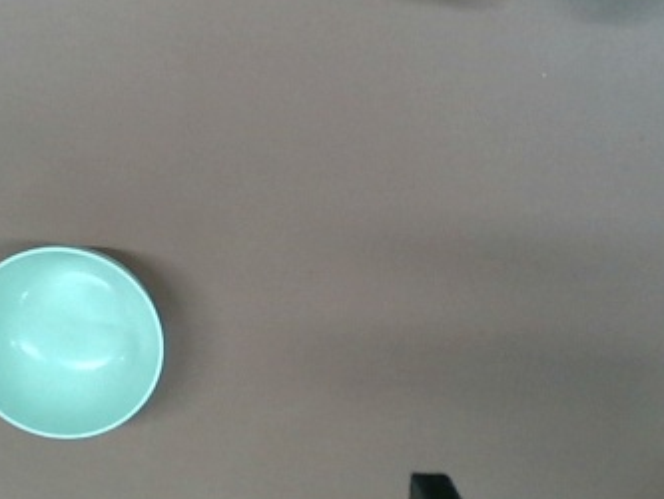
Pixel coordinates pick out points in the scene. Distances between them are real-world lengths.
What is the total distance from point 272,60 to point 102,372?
254 mm

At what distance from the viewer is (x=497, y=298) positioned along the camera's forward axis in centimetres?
57.8

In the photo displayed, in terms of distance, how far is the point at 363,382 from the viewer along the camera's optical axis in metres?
0.585

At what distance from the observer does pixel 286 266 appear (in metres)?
0.554

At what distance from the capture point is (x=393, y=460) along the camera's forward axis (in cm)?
60.6

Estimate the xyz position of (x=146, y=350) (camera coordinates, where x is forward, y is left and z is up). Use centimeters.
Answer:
(53.9, 13.2, -7.1)

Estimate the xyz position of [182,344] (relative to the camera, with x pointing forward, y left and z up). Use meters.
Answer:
(0.563, 0.110, -0.069)

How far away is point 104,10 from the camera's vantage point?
0.492 meters

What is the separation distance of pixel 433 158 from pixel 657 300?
198 mm

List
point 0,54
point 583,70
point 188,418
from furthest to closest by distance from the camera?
point 188,418 → point 583,70 → point 0,54

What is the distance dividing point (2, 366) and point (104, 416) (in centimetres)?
8.0

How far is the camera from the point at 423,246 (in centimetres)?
56.1

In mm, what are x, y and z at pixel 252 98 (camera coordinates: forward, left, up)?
(519, 55, 103)

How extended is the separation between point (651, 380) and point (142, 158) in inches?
16.10

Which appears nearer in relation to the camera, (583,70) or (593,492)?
(583,70)

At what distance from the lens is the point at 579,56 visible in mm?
537

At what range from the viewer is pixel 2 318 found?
0.521 meters

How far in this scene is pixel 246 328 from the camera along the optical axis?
0.565m

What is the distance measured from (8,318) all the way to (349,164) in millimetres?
262

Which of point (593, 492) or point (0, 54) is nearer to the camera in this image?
point (0, 54)

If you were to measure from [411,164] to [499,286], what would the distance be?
0.112 m

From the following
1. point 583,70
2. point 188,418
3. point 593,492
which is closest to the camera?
point 583,70

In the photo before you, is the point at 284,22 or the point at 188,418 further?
the point at 188,418
